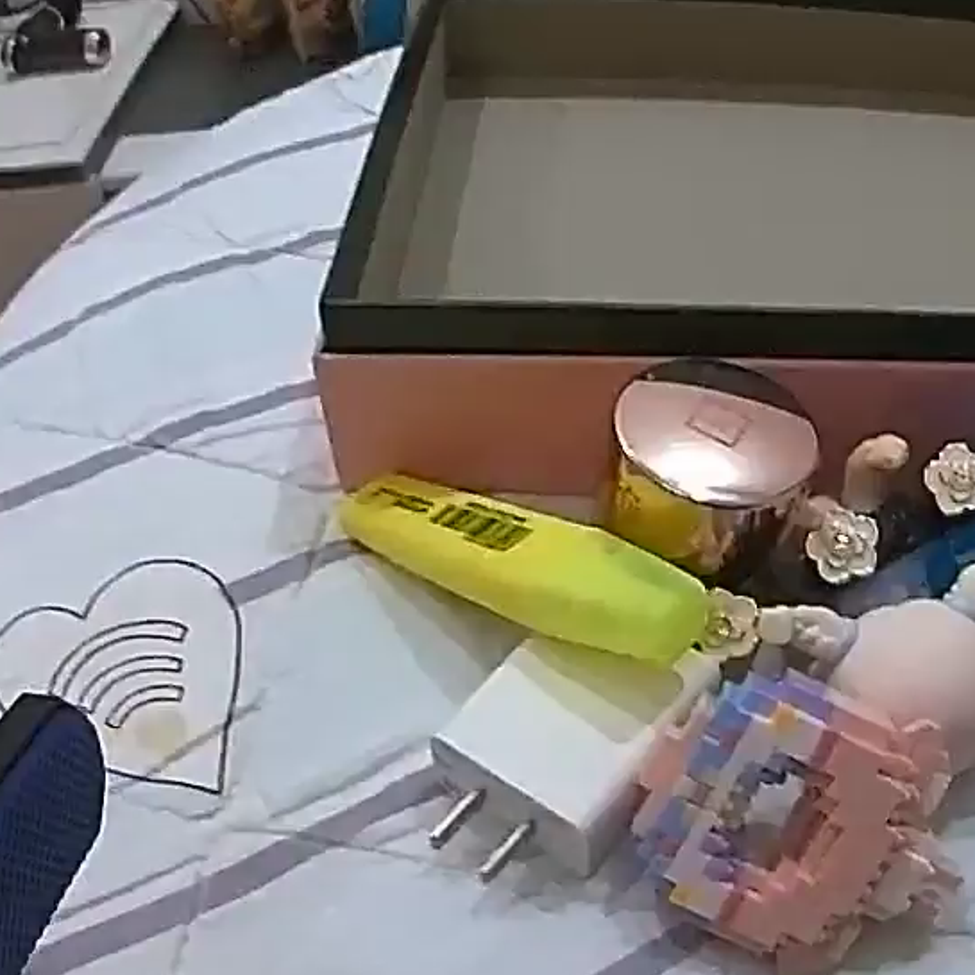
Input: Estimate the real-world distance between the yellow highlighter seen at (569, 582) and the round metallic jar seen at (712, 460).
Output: 3.9 cm.
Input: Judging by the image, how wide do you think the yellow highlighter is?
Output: 2.5 cm.
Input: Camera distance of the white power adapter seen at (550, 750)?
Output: 21.1 cm.
